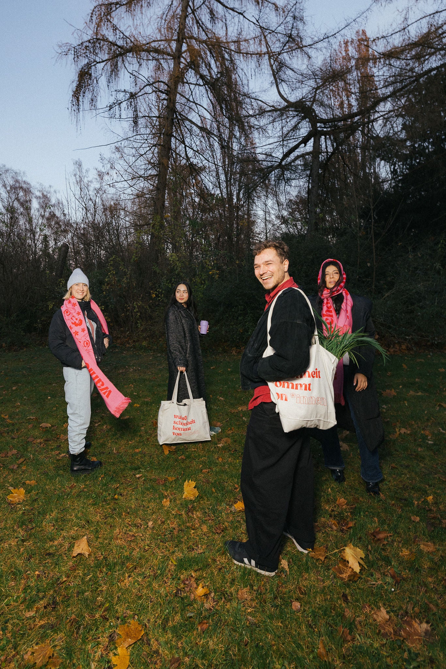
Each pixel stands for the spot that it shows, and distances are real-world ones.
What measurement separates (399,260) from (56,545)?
11555 millimetres

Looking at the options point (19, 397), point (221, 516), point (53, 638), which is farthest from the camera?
point (19, 397)

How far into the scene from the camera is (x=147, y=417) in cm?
646

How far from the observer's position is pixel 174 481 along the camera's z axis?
4309mm

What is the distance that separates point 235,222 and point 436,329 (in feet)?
21.5

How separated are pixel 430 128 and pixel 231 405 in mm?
8310

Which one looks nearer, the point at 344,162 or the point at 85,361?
the point at 85,361

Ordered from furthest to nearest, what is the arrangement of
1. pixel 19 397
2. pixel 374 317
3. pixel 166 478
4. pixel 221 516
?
pixel 374 317 > pixel 19 397 > pixel 166 478 > pixel 221 516

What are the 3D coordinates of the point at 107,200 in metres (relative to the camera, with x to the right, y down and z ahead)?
(-3.89, -4.51, 14.05)

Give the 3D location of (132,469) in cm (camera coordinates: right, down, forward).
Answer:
(-101, 150, 464)

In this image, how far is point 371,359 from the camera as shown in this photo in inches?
147

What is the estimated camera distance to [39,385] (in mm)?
8641

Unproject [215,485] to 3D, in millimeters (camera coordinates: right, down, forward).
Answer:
(-81, 1529, 4238)

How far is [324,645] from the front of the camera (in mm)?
2352

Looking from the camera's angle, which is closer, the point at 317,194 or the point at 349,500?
the point at 349,500

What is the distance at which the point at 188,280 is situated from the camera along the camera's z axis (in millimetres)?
12523

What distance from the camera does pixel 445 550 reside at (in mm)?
3209

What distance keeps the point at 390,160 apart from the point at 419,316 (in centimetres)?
441

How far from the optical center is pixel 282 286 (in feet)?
8.75

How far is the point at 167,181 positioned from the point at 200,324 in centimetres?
875

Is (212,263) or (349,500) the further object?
(212,263)

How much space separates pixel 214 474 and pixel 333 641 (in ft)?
7.28

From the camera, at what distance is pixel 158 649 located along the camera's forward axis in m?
2.36
